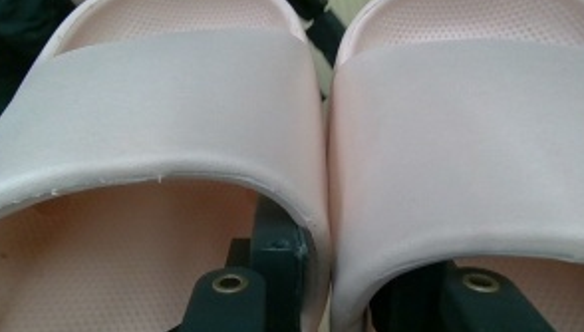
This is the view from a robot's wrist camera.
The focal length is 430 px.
Seen from the camera, the spot at pixel (457, 237) lies at a depth of 68mm.
As the crow flies, the spot at pixel (457, 237) to the spot at pixel (128, 162) is 58mm.
As the crow flies, the spot at pixel (388, 16) to the spot at pixel (362, 201) is 84mm.
The distance of the spot at pixel (434, 307) from the spot at pixel (209, 74) is about 66mm.
The depth of the spot at pixel (388, 16) is 145mm.
The spot at pixel (128, 162) has a depth from the camera of 77mm.
The spot at pixel (380, 219) appears at a camera distance of 79mm.
